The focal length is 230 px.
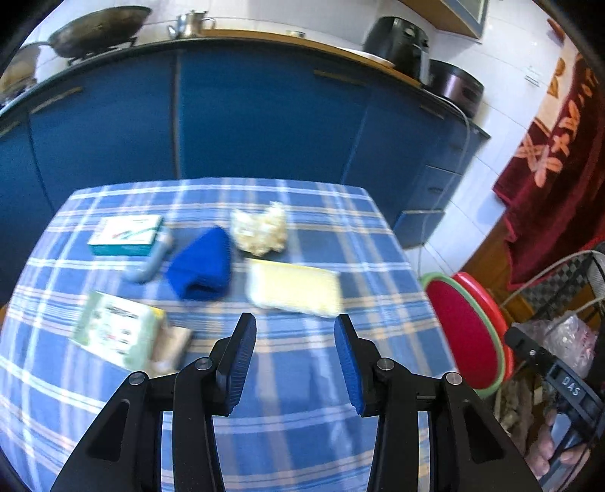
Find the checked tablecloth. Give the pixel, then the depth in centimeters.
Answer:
(287,435), 14.0 centimeters

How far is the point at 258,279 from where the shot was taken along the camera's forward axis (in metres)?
0.207

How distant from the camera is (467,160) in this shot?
849 millimetres

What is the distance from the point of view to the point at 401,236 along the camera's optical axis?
43.12 inches

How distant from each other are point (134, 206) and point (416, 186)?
95.6 cm

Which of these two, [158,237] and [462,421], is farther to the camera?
[158,237]

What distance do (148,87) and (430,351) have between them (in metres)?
0.622

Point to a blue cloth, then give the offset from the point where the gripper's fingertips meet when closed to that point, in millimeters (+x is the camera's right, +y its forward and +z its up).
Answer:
(202, 265), offset (-84, 64, 29)

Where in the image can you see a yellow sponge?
[295,285]

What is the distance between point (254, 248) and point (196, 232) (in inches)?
3.24

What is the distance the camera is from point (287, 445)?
13.4cm

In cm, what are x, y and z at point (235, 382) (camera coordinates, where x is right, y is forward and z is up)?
(-2.3, 7.5, -4.5)

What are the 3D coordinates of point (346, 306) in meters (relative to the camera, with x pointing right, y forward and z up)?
(0.050, 0.231, -0.049)

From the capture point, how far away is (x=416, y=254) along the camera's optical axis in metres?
1.219

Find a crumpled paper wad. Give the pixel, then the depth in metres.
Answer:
(261,229), 0.228 metres

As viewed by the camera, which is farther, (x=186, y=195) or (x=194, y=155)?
(x=194, y=155)

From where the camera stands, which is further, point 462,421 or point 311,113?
point 311,113

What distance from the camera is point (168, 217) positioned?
0.880ft

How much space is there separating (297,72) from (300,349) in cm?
52.2

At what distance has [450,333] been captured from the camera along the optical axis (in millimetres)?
423

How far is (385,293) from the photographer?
0.251m
